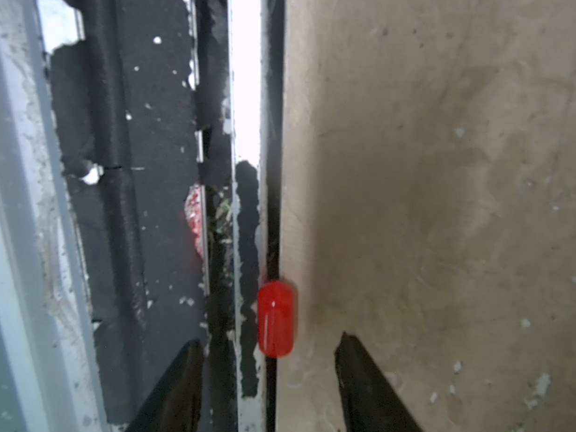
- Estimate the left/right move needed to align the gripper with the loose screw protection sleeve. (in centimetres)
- right by 0.1 cm
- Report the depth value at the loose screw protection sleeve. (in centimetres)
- around 10.2 cm
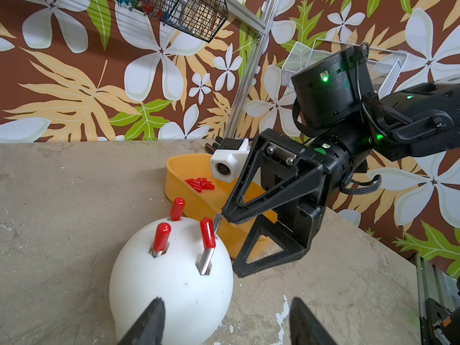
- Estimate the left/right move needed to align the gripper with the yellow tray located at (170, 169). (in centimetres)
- left by 10.7 cm
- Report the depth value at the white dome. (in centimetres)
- around 17.2 cm
